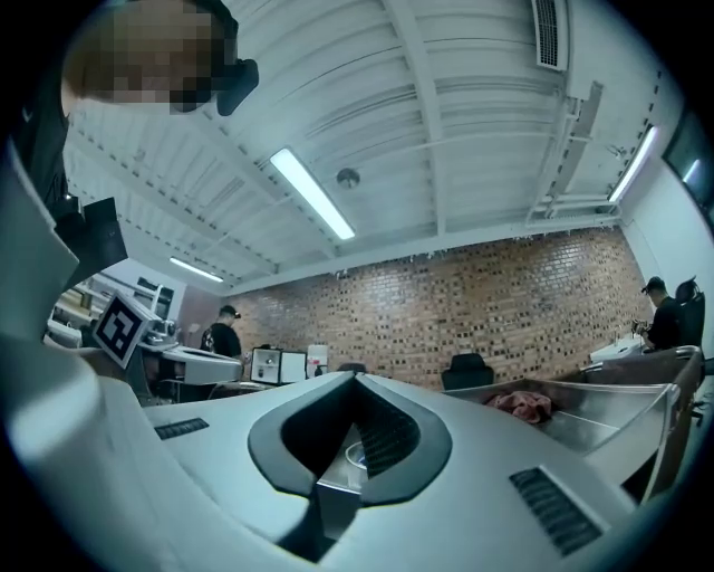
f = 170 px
Q1. Please tell me the depth of the spot at (454, 150) as seen from the camera.
A1. 1.66 m.

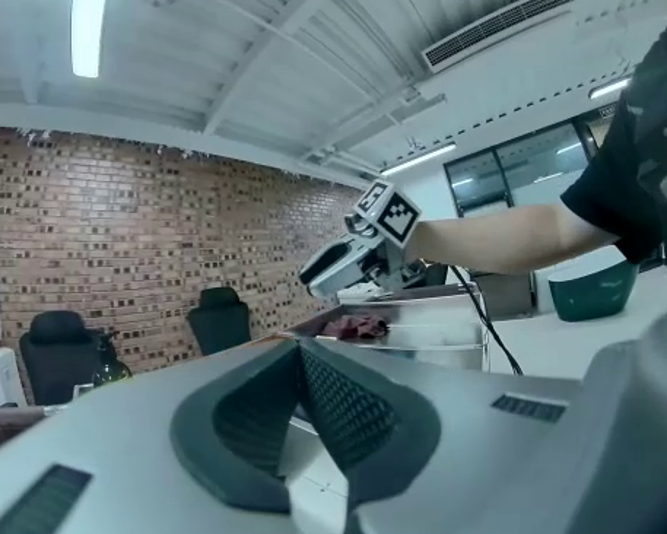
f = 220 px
Q2. Please tell me the depth of the spot at (463, 149) as seen from the camera.
A2. 4.69 m.

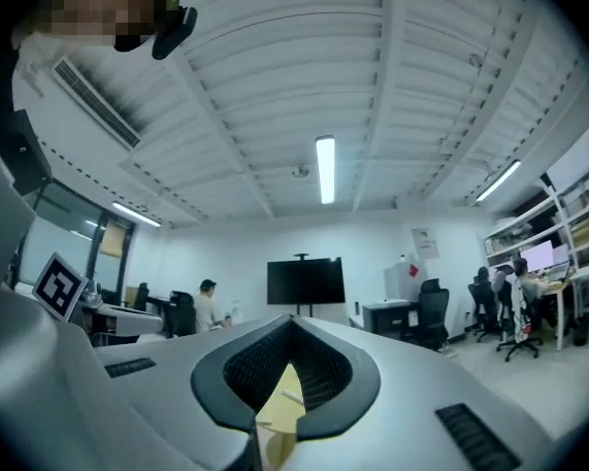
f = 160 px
Q3. Please tell me the depth of the spot at (403, 214) as seen from the camera.
A3. 4.01 m.

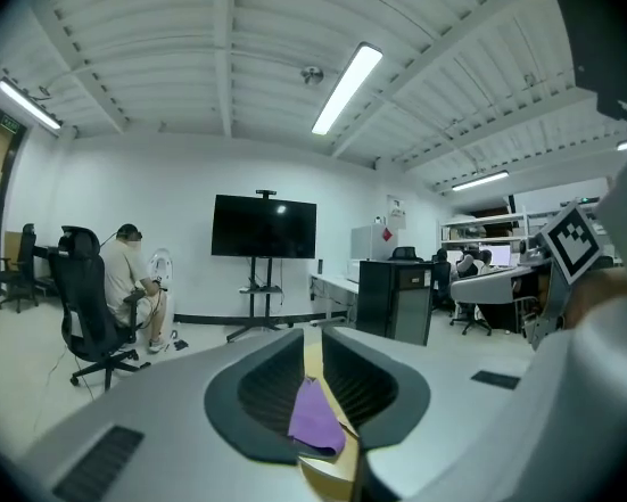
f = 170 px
Q4. Please tell me the depth of the spot at (242, 270) as seen from the camera.
A4. 3.17 m.

